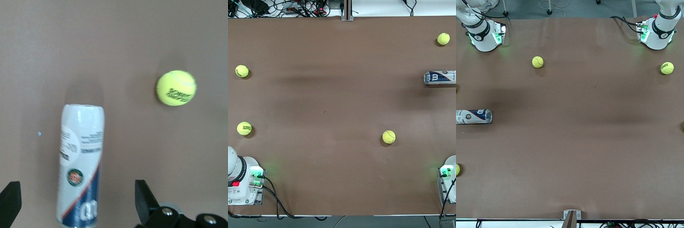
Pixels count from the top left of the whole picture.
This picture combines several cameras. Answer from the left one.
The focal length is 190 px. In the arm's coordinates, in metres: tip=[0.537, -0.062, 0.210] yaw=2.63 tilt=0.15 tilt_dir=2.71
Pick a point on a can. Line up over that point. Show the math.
Can: at (80, 165)
Going straight down, the gripper lands at: (68, 139)
Gap right in the image ≈ 0.017 m
Gap up in the image ≈ -0.041 m
Image right, in the arm's axes = (cos(yaw), sin(yaw)) = (cos(2.63), sin(2.63)) = (-0.872, 0.490)
Image up, in the arm's axes = (-sin(yaw), cos(yaw)) = (-0.490, -0.872)
Move = gap right × image right + gap up × image up = 0.017 × (-0.872, 0.490) + (-0.041) × (-0.490, -0.872) = (0.005, 0.044) m
New position = tip + move = (0.537, -0.062) + (0.005, 0.044) = (0.542, -0.018) m
Distance to move = √(0.005² + 0.044²) = 0.044 m
Lined up to begin with (within 0.02 m)? 0.044 ≥ 0.02, so no
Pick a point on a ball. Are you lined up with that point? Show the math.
Ball: at (176, 88)
Going straight down, the gripper lands at: (68, 139)
Gap right in the image ≈ 0.196 m
Gap up in the image ≈ 0.082 m
Image right, in the arm's axes = (cos(yaw), sin(yaw)) = (cos(2.63), sin(2.63)) = (-0.872, 0.490)
Image up, in the arm's axes = (-sin(yaw), cos(yaw)) = (-0.490, -0.872)
Move = gap right × image right + gap up × image up = 0.196 × (-0.872, 0.490) + 0.082 × (-0.490, -0.872) = (-0.211, 0.025) m
New position = tip + move = (0.537, -0.062) + (-0.211, 0.025) = (0.326, -0.037) m
Distance to move = √((-0.211)² + 0.025²) = 0.212 m
Lined up (within 0.02 m)? 0.212 ≥ 0.02, so no
